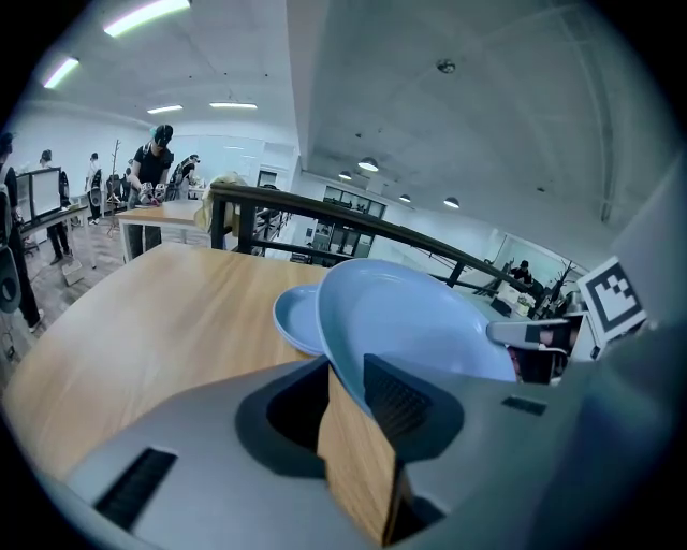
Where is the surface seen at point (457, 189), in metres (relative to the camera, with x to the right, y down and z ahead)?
(3.931, -2.954, 4.473)

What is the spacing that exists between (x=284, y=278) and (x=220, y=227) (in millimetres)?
463

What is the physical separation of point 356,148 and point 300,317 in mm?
6072

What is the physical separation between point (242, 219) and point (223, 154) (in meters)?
5.043

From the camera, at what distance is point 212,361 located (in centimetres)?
20.9

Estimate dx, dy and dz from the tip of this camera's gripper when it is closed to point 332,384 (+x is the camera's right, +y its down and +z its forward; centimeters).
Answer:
(-2.7, 13.8, 14.3)

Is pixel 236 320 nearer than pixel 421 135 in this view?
Yes

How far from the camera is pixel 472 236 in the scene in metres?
4.543

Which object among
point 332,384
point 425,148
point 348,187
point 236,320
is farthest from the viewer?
point 348,187

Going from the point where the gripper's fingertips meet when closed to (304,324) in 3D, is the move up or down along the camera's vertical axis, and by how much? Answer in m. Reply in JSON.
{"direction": "down", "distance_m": 0.061}

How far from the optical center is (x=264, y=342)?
0.288 metres

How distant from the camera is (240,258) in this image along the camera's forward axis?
21.82 inches

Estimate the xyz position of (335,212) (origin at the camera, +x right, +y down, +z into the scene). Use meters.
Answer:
(-0.034, -0.284, 0.693)

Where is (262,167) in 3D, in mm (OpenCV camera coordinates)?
(-2410, -3249, 4003)

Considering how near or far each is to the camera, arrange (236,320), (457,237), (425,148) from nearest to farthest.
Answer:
(236,320) → (425,148) → (457,237)

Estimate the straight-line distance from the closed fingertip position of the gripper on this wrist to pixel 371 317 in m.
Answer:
0.059

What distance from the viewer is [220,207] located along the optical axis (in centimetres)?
58.6

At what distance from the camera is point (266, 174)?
415.9 centimetres

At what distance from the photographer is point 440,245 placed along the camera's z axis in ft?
2.985

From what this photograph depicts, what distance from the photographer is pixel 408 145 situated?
360.6cm

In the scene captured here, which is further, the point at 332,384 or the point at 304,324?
the point at 304,324

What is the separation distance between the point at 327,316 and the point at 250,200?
27.12 inches

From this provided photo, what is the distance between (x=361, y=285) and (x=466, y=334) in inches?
5.80

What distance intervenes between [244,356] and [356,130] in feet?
17.565

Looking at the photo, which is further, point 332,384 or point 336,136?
point 336,136

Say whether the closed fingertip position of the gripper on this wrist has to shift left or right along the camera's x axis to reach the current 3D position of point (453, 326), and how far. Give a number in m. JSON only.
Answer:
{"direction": "right", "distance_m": 0.131}

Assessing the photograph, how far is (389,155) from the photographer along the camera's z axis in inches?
174.80
